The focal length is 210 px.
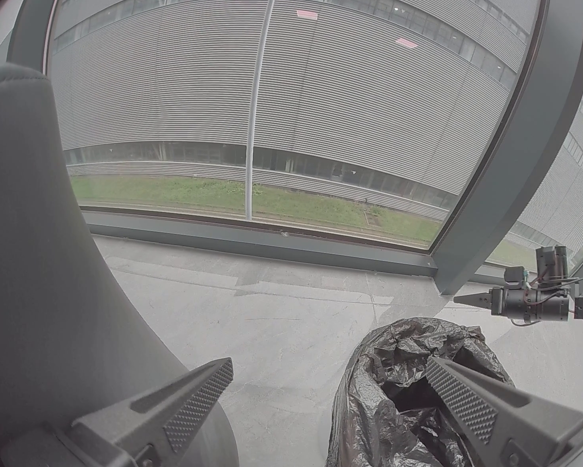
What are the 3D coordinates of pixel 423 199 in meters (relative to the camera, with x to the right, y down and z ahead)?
(0.384, -0.112, 0.535)

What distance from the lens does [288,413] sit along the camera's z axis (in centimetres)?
27.8

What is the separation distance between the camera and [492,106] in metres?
0.344

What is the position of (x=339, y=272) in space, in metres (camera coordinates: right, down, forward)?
(0.135, 0.110, 0.563)

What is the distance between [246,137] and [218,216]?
0.242 m

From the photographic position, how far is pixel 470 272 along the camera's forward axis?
461 mm

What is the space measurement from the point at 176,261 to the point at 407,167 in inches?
26.27

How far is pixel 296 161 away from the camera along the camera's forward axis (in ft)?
1.711

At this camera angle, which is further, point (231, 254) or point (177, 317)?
point (231, 254)

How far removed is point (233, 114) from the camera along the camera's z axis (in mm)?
467

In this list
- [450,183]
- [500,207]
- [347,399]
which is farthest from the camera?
[450,183]

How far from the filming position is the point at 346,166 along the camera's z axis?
0.516 metres

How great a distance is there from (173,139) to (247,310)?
470 mm

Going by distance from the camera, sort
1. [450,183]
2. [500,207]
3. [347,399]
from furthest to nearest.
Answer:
[450,183] > [500,207] > [347,399]

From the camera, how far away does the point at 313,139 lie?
48.7cm

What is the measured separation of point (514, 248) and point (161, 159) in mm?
1347

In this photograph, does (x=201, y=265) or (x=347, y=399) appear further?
(x=201, y=265)

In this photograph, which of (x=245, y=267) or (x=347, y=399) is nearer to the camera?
(x=347, y=399)

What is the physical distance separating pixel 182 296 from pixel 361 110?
595 millimetres

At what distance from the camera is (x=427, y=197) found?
529mm

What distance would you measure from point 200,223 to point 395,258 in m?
0.593

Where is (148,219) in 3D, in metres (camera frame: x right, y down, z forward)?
(-0.443, -0.053, 0.591)

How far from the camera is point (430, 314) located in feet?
1.533
